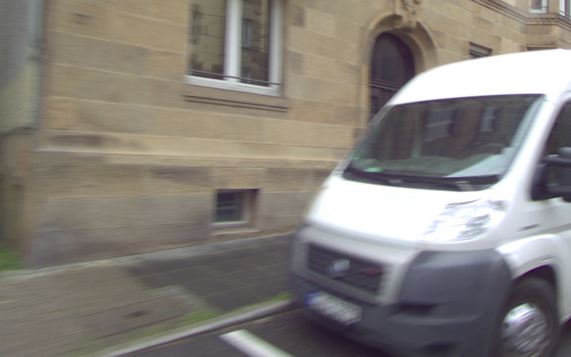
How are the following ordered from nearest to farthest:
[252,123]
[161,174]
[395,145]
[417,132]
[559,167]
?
[559,167] < [395,145] < [417,132] < [161,174] < [252,123]

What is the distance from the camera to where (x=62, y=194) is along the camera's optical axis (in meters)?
5.85

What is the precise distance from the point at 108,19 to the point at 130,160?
5.79ft

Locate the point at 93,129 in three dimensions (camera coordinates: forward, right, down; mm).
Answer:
(6070, -2382, -597)

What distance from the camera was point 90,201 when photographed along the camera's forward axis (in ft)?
19.8

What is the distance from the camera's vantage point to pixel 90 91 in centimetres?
602

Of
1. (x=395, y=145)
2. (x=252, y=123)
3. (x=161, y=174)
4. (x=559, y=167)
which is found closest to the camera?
(x=559, y=167)

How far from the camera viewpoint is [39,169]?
5697mm

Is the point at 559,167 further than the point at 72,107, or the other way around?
the point at 72,107

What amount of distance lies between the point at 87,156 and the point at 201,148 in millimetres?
1508

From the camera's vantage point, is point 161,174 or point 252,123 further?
point 252,123

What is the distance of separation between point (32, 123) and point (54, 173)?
37.4 inches

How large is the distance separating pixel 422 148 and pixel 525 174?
2176mm

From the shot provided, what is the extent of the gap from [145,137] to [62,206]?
4.22 ft

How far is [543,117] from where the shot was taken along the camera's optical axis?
3.28 metres

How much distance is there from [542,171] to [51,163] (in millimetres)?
5256

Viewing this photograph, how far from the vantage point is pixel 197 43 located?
41.9ft

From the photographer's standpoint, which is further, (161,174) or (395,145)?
(161,174)

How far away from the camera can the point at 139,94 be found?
6358 millimetres

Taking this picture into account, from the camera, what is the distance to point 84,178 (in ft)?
19.6

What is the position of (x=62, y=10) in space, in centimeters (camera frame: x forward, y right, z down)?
(579, -268, -196)

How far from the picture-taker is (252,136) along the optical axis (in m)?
7.39

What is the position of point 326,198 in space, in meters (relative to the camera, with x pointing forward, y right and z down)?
(4.06, 0.36, 0.16)
